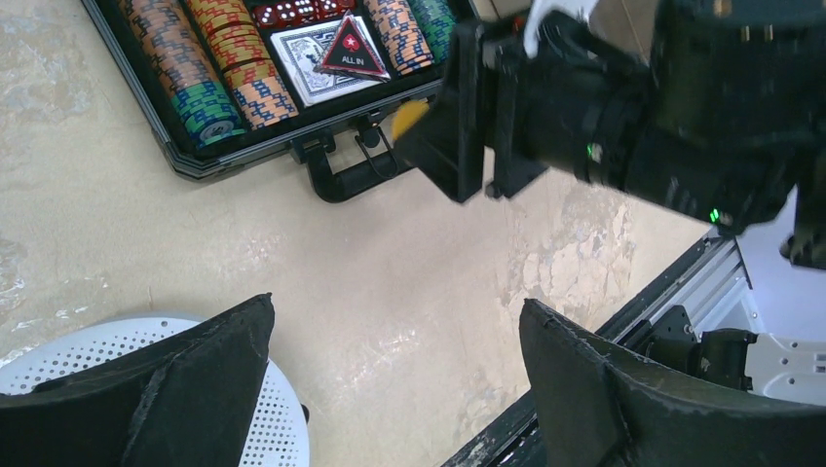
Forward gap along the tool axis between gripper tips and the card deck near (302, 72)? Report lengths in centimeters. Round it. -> 26 centimeters
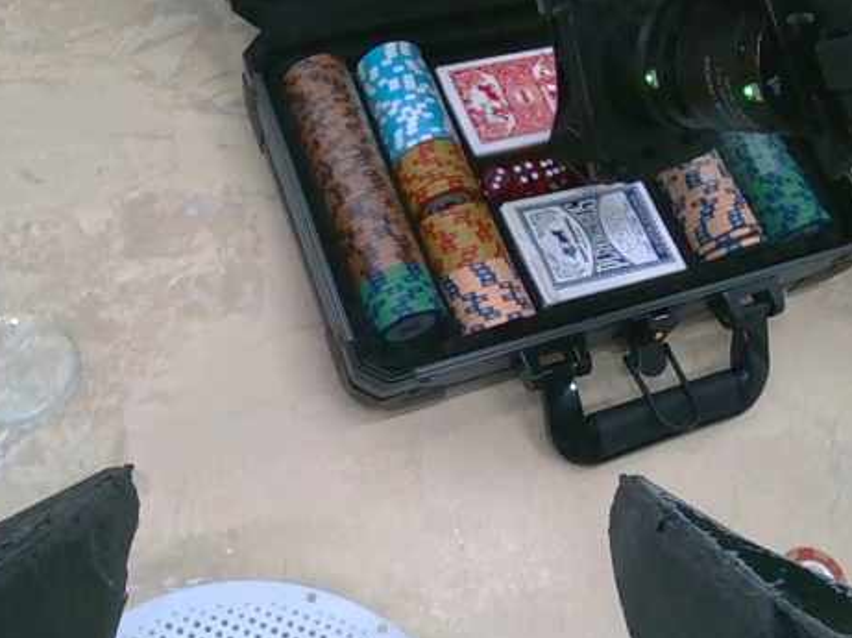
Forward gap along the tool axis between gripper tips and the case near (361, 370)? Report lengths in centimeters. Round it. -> 16 centimeters
